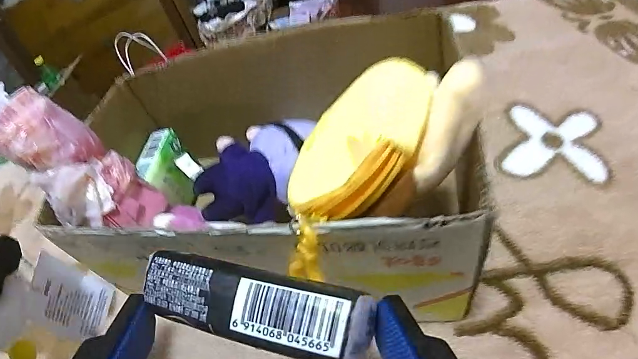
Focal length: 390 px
What depth does the camera see the green pack at pixel (159,160) at in metres? Reply in plain English.
It's 0.282 m away.
Tell me the distance from the viewpoint to the yellow plush pouch. (in metres) Reply in plain English.
I'd say 0.135 m.
Next: the purple doll or the black barcoded tissue pack at pixel (259,308), which is closer to the camera? Reply in plain English.
The black barcoded tissue pack is nearer the lens.
the black barcoded tissue pack at pixel (259,308), width
(in metres) Reply in plain English.
Looks like 0.020 m.
